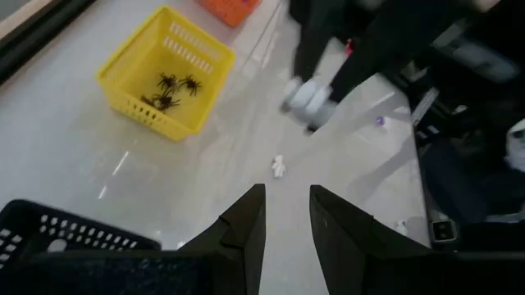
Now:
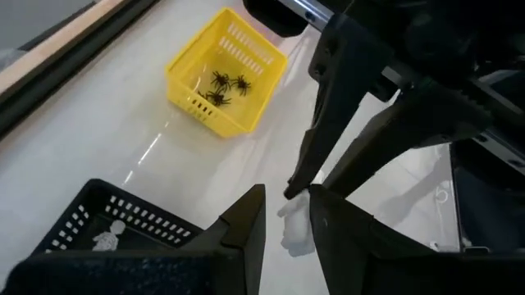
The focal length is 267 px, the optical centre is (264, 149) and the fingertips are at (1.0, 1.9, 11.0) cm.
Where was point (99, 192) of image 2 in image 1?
[25, 213]
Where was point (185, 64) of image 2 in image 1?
[125, 68]
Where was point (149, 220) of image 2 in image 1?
[91, 235]
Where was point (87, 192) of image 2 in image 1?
[7, 215]
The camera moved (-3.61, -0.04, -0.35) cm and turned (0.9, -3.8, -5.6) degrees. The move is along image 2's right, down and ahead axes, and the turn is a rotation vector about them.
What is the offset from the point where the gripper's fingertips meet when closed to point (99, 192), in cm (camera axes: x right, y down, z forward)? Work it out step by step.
Same point in image 1: (25, 213)
Lens distortion: small
Without the rotation = (25, 213) rotated by (-0.9, 3.8, 5.6) degrees = (50, 192)
Parallax in x = 50 - 99 = -49 px
Pixels from centre = 50 - 264 = -214 px
Depth = (focal length · move right - pixels from centre · move ahead) / parallax = (267 · (-3.61) - (-214) · (-0.35)) / (-49) = (-963.87 - 74.9) / (-49) = -1038.77 / (-49) = 21.2 cm
Right of the camera ≈ -13.3 cm
Down from the camera ≈ 3.4 cm
From the fingertips = (right, down, depth) - fingertips = (-13.3, 3.4, 21.2) - (1.0, 1.9, 11.0) = (-14.3, 1.5, 10.2) cm
Between the fingers? no
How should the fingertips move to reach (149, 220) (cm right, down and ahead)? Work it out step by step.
Same point in image 1: (91, 235)
Lens distortion: small
Without the rotation = (91, 235) rotated by (-0.9, 3.8, 5.6) degrees = (107, 220)
Parallax in x = 107 - 149 = -42 px
Pixels from centre = 107 - 264 = -157 px
Depth = (focal length · move right - pixels from centre · move ahead) / parallax = (267 · (-3.61) - (-157) · (-0.35)) / (-42) = (-963.87 - 54.95) / (-42) = -1018.82 / (-42) = 24.3 cm
Right of the camera = (x - centre x) · depth / focal length = (149 - 264) · 24.3 / 267 = -10.5 cm
Down from the camera = (y - centre y) · depth / focal length = (220 - 149) · 24.3 / 267 = 6.5 cm
From the fingertips = (right, down, depth) - fingertips = (-10.5, 6.5, 24.3) - (1.0, 1.9, 11.0) = (-11.5, 4.6, 13.3) cm
Between the fingers? no
